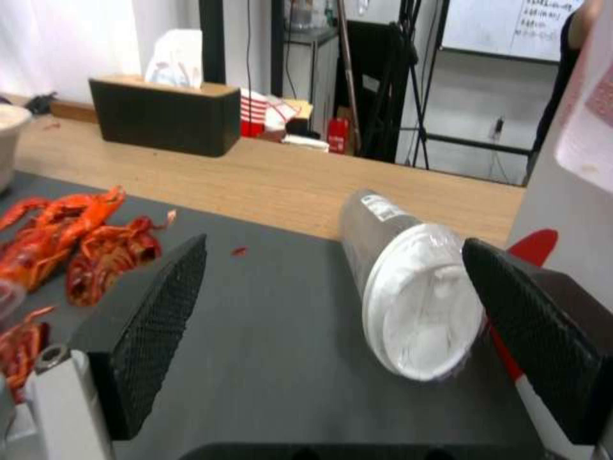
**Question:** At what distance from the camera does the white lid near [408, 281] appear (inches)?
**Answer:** 7.8 in

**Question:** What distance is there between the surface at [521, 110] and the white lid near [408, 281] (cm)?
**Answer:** 246.4 cm

